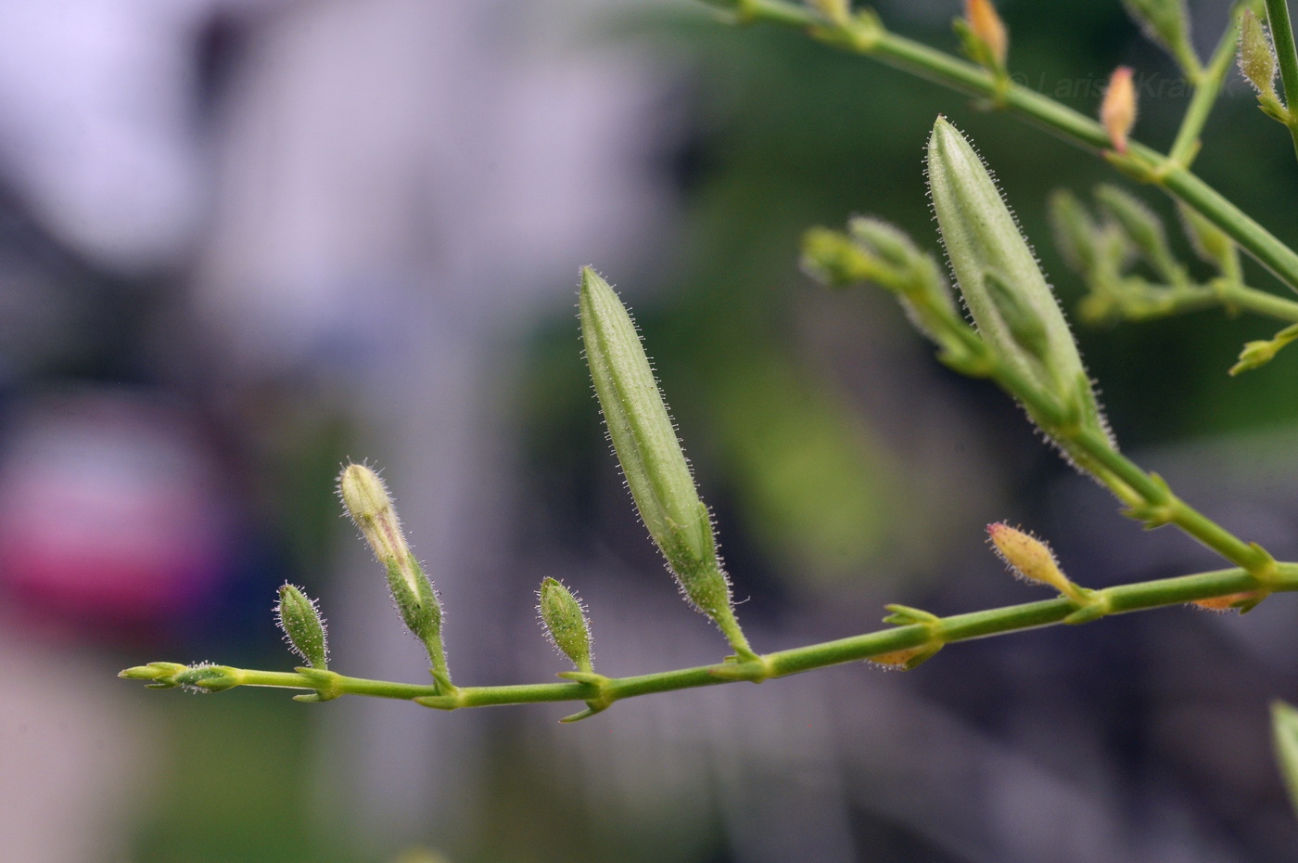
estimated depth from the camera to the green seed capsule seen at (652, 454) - 66 mm
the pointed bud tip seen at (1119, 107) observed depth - 67 mm
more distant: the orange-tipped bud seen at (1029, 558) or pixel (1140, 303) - Pixel (1140, 303)
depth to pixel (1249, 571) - 57 mm
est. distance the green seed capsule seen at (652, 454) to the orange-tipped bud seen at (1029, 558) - 18 mm
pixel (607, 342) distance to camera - 66 mm
